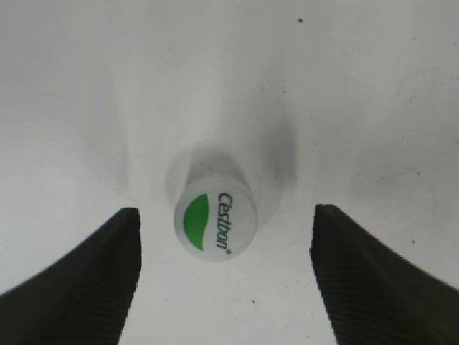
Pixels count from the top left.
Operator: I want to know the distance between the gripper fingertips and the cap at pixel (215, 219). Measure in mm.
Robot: The cap at pixel (215, 219) lies roughly 7 mm from the fingertips.
